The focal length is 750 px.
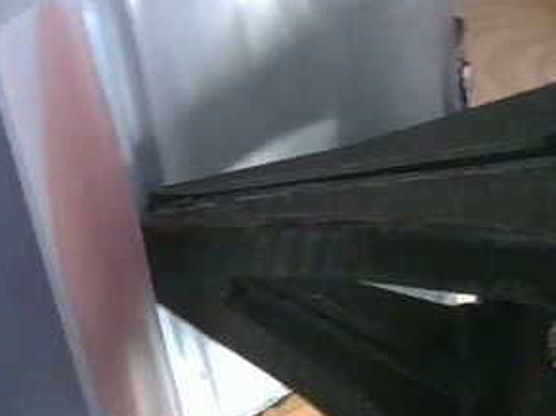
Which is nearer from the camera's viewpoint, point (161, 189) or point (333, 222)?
point (333, 222)

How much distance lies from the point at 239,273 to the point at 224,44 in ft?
0.14

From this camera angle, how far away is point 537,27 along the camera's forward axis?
0.25 metres

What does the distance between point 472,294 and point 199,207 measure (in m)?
0.04

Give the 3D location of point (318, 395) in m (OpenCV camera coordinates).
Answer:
(0.006, 0.029, 0.117)

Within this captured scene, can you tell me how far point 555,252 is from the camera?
0.284ft

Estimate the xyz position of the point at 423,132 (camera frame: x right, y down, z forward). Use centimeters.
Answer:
(2.2, -1.1, 11.5)

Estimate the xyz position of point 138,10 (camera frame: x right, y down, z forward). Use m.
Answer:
(-0.022, -0.031, 0.115)

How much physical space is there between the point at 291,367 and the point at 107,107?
0.160 feet

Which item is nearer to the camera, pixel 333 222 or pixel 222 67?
pixel 333 222

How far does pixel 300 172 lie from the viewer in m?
0.11

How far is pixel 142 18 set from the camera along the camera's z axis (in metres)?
0.12

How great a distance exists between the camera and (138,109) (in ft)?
0.38

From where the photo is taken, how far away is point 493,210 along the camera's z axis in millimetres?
94

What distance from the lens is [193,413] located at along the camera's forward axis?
138mm

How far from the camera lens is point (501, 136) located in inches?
4.30

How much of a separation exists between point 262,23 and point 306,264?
0.05 meters

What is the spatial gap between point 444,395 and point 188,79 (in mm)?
66

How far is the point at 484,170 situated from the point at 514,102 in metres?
0.02

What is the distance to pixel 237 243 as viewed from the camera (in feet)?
0.35
